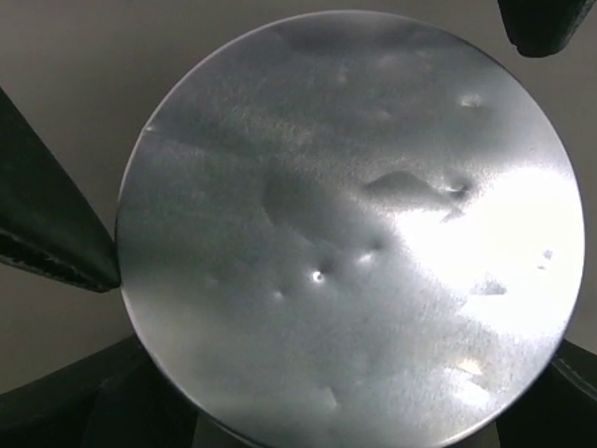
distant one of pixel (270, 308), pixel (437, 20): pixel (437, 20)
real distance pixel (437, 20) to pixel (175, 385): 14.9 cm
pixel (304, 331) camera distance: 8.5 cm
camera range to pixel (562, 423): 8.4 cm
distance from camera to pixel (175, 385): 8.5 cm
